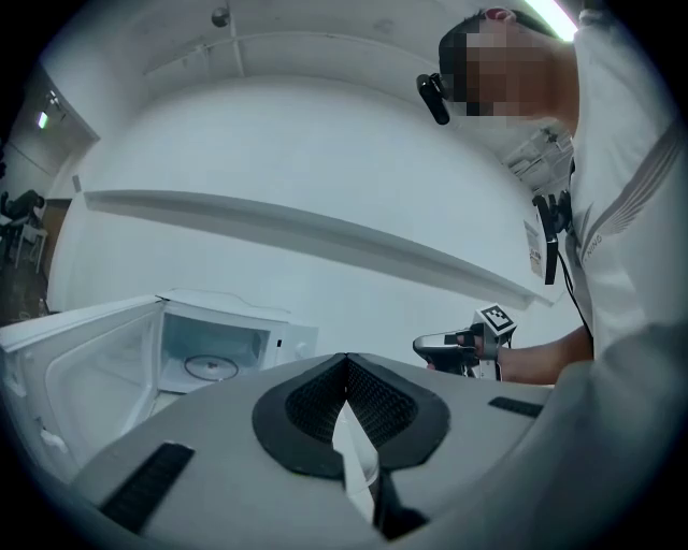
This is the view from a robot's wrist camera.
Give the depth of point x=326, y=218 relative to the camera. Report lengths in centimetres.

73.7 centimeters from the camera.

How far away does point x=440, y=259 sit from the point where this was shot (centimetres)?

Somewhere near 89.1 centimeters.

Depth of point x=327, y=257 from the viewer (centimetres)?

Maybe 84.6 centimeters.

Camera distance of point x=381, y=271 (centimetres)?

It's about 88.4 centimeters away.

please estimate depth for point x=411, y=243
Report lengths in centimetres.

Looks like 79.1 centimeters.

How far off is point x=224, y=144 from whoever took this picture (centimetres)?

Looks like 68.9 centimeters.

